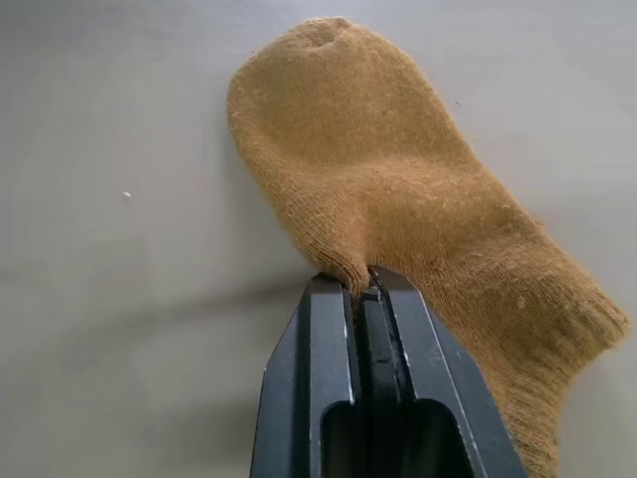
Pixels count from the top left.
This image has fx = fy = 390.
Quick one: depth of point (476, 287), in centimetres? That's 9.6 cm.
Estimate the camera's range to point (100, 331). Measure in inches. Its depth is about 4.3 in.
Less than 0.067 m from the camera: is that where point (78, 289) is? no
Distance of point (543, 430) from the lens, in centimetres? It's about 7.9 cm away.
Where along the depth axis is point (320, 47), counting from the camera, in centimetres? Depth: 13.1 cm.
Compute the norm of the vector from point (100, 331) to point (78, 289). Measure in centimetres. It's about 1.5 cm.
